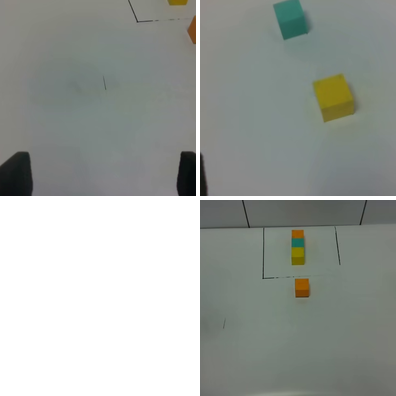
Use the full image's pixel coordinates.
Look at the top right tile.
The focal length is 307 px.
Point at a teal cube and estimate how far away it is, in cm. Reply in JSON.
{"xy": [289, 18], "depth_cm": 44.3}
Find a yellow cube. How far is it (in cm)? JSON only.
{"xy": [333, 96], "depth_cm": 36.0}
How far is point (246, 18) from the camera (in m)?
0.513
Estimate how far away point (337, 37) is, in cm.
46.5
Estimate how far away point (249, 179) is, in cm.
35.7
